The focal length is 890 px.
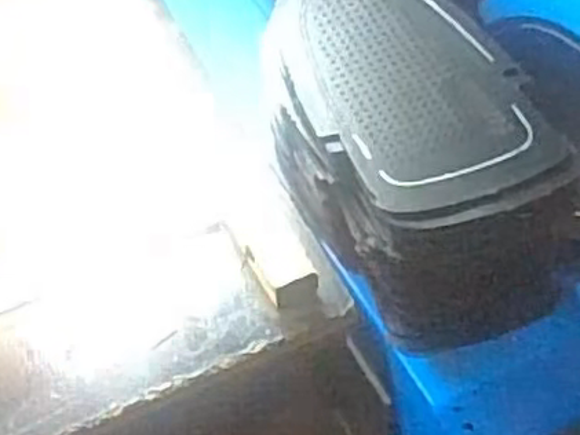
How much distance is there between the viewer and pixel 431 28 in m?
0.442

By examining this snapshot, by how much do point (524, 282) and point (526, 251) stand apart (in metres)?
0.016

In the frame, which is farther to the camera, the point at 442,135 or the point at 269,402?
the point at 269,402

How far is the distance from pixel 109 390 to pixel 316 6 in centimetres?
21.5

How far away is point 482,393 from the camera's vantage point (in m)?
0.435

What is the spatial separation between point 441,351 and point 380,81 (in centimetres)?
13.5

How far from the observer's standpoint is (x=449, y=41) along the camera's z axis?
43.7 centimetres

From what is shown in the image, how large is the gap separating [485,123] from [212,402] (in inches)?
12.95

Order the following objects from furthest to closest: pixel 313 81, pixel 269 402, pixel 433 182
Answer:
pixel 269 402 → pixel 313 81 → pixel 433 182

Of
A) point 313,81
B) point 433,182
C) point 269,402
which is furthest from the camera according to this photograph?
point 269,402

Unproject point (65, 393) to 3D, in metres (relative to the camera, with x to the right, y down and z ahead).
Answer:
(-0.102, 0.080, 0.402)

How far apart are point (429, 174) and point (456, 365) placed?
0.105 m

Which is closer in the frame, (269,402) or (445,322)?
(445,322)

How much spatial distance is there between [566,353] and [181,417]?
0.298 metres

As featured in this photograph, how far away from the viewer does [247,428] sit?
2.113ft

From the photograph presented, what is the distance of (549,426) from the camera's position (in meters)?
0.450

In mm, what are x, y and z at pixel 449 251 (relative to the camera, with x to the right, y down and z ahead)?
(79, 17, 444)

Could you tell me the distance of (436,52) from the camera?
43.3 centimetres

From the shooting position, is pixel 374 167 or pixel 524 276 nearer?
pixel 374 167

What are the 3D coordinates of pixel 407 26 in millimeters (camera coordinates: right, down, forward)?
(58, -95, 443)

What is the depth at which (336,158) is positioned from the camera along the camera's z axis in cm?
40.3

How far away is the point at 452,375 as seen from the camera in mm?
436

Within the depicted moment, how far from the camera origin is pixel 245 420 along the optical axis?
64.5 cm
